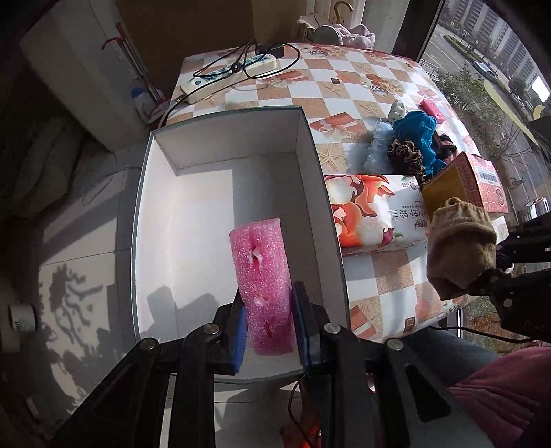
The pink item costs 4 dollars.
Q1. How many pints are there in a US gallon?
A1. 8 pints

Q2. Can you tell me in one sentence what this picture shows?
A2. A robot gripper holds a pink object over a white bin, next to a table with a checkered cloth and assorted items on it.

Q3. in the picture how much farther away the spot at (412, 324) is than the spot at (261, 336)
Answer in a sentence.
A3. From the camera, the spot at (412, 324) is more distant than the spot at (261, 336) by 14.6 cm.

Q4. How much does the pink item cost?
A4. 4 dollars

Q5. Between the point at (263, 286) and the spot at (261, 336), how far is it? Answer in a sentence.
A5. Measured in 3D, the distance from the spot at (261, 336) to the point at (263, 286) is 2.6 cm.

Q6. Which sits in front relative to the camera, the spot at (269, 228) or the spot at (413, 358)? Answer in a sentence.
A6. Of the spot at (269, 228) and the spot at (413, 358), the camera is closer to the spot at (413, 358).

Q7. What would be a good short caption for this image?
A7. A robot gripper holding a pink item above a white bin.

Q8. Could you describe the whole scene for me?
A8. A black gripper holds a pink, patterned object over a large white bin. Beside and behind the bin is a table with a checkered cloth, holding a colorful package, a box, a bright blue cloth-like item and some cables. Another dark robotic arm on the right holds something brown and fabric-like, and a street with buildings can be seen through the window at the top right.

